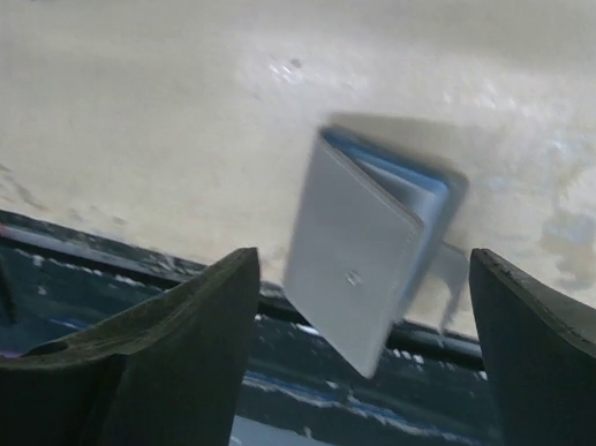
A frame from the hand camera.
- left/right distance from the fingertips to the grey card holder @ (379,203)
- right by 0.6 cm
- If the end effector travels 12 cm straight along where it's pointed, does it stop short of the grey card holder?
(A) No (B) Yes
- A
